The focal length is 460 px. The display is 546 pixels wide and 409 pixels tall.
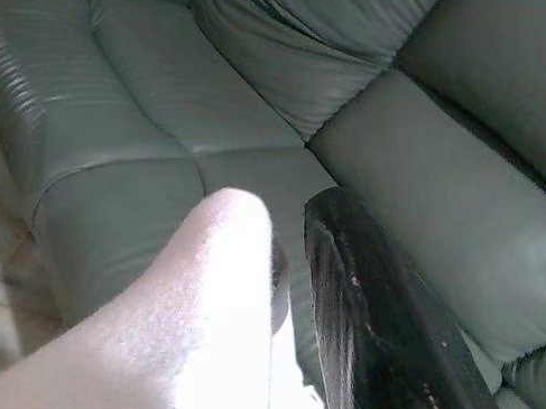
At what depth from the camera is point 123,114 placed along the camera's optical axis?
2.321 feet

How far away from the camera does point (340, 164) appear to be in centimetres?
84.6

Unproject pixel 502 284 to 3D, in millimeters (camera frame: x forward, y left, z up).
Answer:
(703, -341, -117)

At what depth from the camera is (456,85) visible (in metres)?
0.797

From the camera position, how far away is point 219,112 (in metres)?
0.818

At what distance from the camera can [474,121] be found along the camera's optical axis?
0.796m

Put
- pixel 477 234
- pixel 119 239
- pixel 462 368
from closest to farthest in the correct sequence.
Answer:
pixel 462 368 → pixel 119 239 → pixel 477 234

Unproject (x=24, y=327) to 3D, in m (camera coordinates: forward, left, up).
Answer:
(0.845, 0.472, -0.234)

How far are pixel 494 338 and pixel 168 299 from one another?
0.750 meters

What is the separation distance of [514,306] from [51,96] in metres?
0.762

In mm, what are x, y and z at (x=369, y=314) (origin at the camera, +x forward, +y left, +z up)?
(64, -13, -15)

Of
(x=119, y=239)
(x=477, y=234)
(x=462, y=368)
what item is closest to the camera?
(x=462, y=368)

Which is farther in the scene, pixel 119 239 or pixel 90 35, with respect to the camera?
pixel 90 35

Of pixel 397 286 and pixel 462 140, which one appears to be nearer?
pixel 397 286

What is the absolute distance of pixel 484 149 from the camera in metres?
0.776

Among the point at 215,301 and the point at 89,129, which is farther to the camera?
the point at 89,129

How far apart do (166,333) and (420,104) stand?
2.725ft

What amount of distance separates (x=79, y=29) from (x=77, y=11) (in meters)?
0.063

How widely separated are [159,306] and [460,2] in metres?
0.870

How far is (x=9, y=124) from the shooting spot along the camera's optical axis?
64.4 centimetres

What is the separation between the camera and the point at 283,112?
35.45 inches

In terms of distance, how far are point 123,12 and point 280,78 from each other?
1.155 feet

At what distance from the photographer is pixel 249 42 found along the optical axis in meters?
0.908
